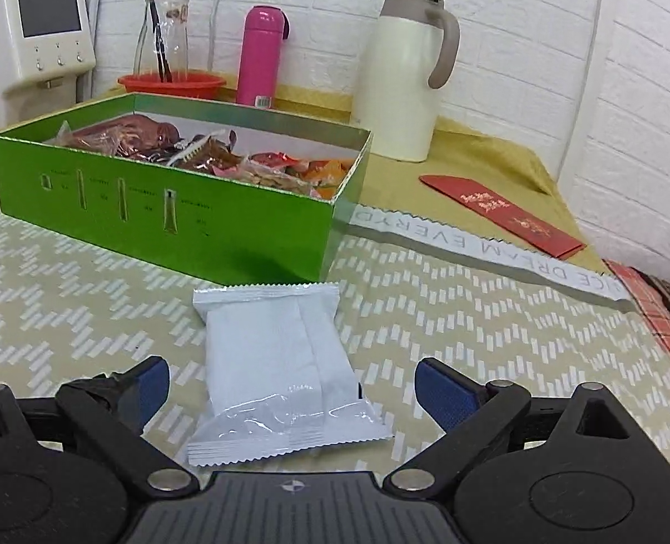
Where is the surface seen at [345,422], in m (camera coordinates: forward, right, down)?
(0.160, 0.005, 0.061)

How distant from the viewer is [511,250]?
380 mm

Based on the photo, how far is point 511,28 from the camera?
0.56 m

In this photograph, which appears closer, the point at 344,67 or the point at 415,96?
the point at 415,96

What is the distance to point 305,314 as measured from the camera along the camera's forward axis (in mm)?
200

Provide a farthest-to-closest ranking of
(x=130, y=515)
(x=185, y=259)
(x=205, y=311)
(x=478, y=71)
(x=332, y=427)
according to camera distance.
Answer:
(x=478, y=71)
(x=185, y=259)
(x=205, y=311)
(x=332, y=427)
(x=130, y=515)

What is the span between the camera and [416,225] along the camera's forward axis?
0.39 meters

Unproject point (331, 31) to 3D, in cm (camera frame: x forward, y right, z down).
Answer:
(63.0, 0.3, -41.3)

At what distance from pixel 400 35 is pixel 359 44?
0.14 metres

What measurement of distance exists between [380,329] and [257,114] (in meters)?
0.27

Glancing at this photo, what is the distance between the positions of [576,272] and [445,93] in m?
0.41

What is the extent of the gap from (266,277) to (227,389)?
0.314 ft

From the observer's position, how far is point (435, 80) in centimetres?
51.3

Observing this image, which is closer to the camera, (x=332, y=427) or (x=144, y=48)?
(x=332, y=427)

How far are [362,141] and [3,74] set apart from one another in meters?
0.68

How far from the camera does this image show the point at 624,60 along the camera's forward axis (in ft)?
1.74

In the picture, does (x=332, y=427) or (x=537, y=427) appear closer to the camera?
(x=537, y=427)

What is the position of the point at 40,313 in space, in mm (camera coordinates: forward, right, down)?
(191, -165, 25)

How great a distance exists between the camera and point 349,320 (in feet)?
0.81

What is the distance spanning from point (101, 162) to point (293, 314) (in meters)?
0.15

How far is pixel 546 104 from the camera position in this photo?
0.61m

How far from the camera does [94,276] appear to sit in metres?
0.23

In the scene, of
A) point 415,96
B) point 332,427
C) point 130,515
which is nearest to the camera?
point 130,515
